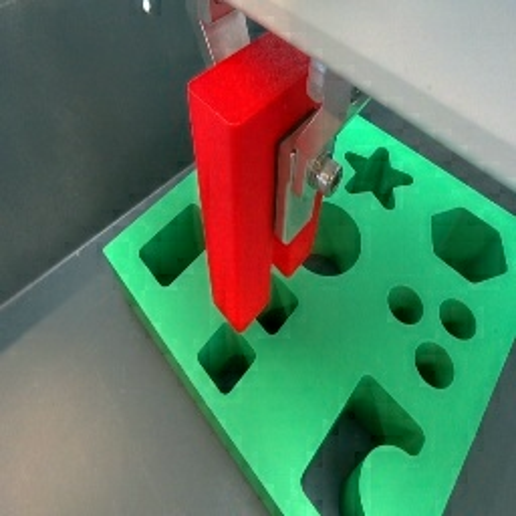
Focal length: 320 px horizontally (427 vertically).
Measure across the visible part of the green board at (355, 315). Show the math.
Real span ≈ 24.0 cm
Edge pixels: (208, 415), (507, 214)
Apparent span = √((507 − 208)² + (415 − 214)²) = 360 px
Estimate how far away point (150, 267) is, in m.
0.24
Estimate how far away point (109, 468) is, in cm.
20.5
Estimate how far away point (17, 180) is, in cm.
24.2
